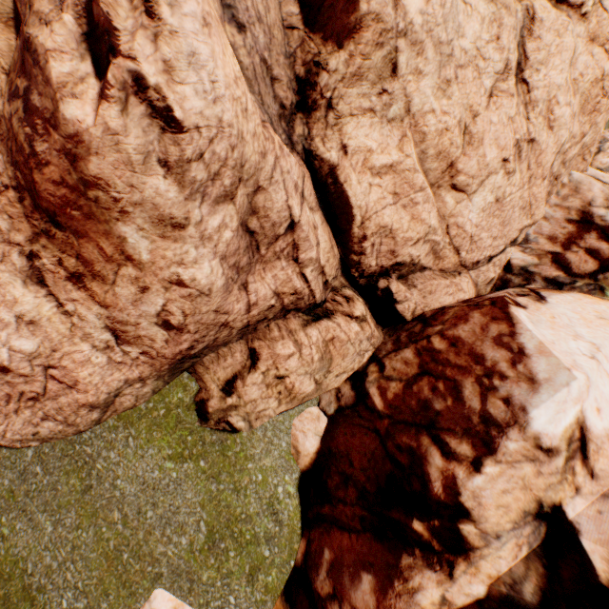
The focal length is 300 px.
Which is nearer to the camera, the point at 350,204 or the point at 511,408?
the point at 511,408

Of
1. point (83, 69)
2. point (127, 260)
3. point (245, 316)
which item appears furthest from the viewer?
point (245, 316)

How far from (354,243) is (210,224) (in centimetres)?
233

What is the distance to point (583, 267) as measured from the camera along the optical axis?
5242 millimetres

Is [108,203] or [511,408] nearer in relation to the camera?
[108,203]

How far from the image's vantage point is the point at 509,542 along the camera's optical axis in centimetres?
338

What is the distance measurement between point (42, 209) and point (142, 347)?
6.30 feet

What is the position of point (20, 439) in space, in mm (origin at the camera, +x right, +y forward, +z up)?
(-4289, 4598, -2033)

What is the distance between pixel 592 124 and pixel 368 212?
473cm

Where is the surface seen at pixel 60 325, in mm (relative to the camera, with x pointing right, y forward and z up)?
(-3043, 3797, -267)

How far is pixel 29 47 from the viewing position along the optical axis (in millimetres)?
2547

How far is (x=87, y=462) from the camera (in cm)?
455

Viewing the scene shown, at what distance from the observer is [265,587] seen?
432 cm

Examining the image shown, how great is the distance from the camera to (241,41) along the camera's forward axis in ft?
11.0

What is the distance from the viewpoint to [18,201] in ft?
10.3

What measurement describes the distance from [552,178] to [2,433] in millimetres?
10214

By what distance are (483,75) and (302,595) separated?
26.0ft

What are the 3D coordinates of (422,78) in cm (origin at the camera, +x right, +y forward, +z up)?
(163, 418, 311)

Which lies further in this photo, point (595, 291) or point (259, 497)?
point (595, 291)

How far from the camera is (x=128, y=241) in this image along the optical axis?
318 cm

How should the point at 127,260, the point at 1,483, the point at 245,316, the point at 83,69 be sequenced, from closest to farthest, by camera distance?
1. the point at 83,69
2. the point at 127,260
3. the point at 245,316
4. the point at 1,483

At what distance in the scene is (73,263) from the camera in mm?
3436

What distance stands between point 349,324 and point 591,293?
4.13 metres
